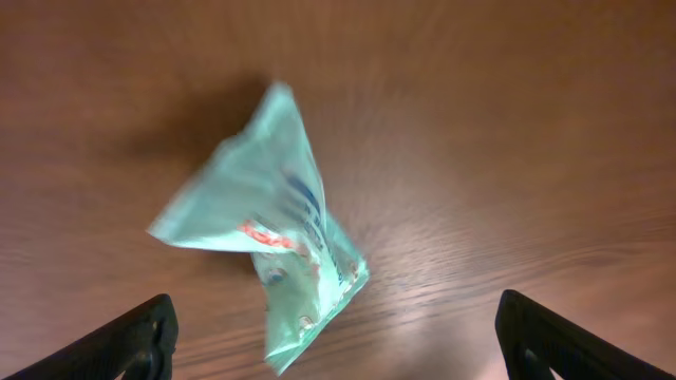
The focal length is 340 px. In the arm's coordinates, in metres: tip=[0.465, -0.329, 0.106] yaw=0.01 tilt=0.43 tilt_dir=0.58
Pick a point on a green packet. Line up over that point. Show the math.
Green packet: pixel (249, 206)
Going straight down, the gripper lands at: (291, 243)
Error right in the picture ≈ -0.015 m
Error up in the picture ≈ 0.015 m
Picture right, in the arm's axes = (cos(yaw), sin(yaw)) = (cos(0.01), sin(0.01)) = (1.000, 0.010)
Picture up, in the arm's axes = (-sin(yaw), cos(yaw)) = (-0.010, 1.000)
Move = error right × picture right + error up × picture up = -0.015 × (1.000, 0.010) + 0.015 × (-0.010, 1.000) = (-0.015, 0.015) m
Target = tip + move = (0.465, -0.329) + (-0.015, 0.015) = (0.450, -0.314) m
Distance to move = √((-0.015)² + 0.015²) = 0.021 m
Lined up before moving (within 0.02 m)? 0.021 ≥ 0.02, so no
